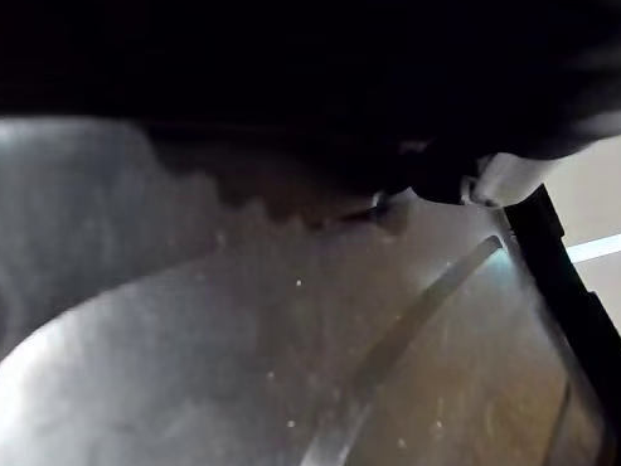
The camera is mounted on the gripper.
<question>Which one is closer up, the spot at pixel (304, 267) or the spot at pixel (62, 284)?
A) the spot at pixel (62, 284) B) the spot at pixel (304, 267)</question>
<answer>A)</answer>
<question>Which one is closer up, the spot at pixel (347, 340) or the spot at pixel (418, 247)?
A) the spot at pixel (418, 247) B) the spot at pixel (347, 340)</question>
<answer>B)</answer>
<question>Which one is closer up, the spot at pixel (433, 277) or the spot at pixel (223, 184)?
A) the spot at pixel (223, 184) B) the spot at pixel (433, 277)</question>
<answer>A)</answer>
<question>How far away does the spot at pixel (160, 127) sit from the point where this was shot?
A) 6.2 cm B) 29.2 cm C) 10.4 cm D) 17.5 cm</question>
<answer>A)</answer>
